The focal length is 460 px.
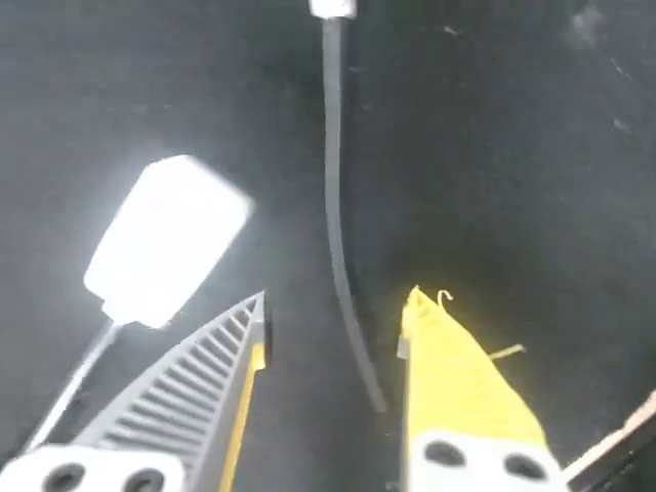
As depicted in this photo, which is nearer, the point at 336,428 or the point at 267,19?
the point at 267,19

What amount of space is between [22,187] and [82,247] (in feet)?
0.094

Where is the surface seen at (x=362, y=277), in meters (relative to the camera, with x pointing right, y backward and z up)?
(0.017, -0.167, -0.014)

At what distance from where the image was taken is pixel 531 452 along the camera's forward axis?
74mm

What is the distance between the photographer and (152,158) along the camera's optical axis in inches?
6.28

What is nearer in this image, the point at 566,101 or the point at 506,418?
the point at 506,418

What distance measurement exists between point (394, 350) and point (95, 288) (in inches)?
4.36

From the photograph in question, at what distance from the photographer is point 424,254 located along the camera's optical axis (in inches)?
6.46

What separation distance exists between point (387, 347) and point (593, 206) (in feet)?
0.281

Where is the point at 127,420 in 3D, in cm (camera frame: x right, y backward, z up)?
(-3.3, -8.2, -3.2)

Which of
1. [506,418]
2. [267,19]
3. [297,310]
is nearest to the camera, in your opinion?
[506,418]

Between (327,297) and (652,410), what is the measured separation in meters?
0.130

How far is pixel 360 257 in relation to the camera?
16.5cm

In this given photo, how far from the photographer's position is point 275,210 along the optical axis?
162mm

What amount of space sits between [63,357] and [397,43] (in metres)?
0.163

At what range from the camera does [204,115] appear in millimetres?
156

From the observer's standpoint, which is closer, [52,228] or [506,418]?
[506,418]

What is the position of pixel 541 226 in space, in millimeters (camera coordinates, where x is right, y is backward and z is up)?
(77, -160, 5)

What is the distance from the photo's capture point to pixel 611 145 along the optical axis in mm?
154

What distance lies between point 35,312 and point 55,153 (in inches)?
2.34

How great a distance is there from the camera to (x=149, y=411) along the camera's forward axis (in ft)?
0.276

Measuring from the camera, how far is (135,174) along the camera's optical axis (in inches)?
6.33

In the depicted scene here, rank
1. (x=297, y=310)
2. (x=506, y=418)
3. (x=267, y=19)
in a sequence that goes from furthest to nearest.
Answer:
1. (x=297, y=310)
2. (x=267, y=19)
3. (x=506, y=418)
